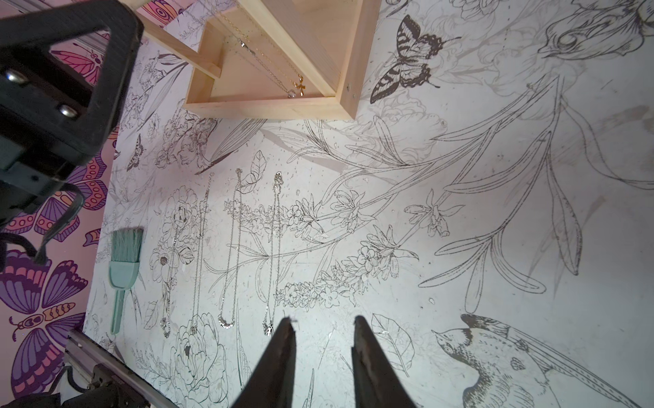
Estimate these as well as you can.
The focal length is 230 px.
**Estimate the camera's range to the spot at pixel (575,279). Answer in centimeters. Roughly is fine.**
15 cm

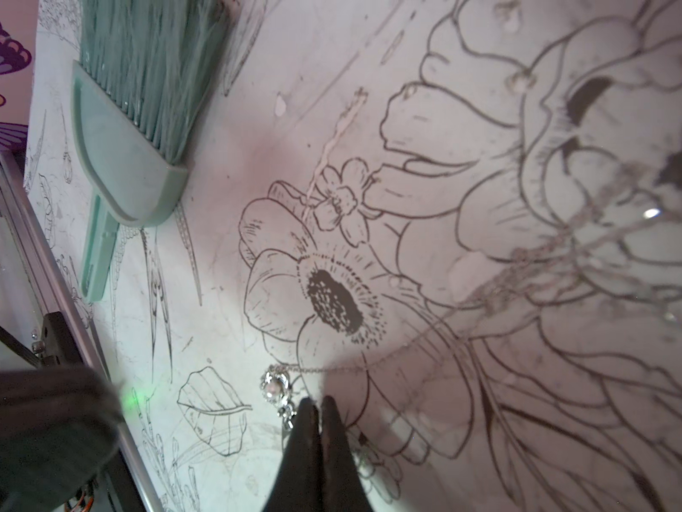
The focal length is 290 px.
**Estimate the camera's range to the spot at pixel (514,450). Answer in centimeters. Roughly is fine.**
7 cm

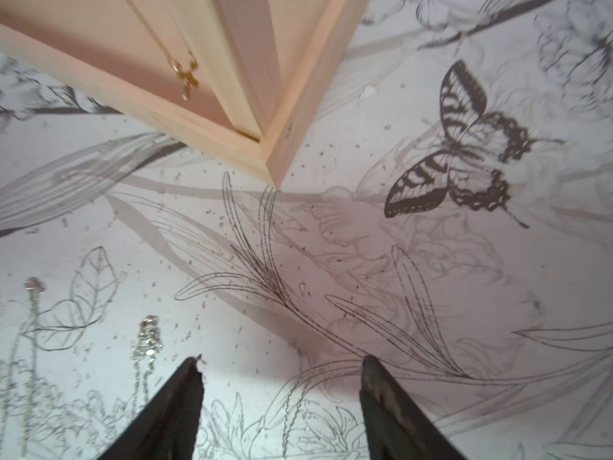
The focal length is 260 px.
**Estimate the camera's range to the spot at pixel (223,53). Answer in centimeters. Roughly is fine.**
7 cm

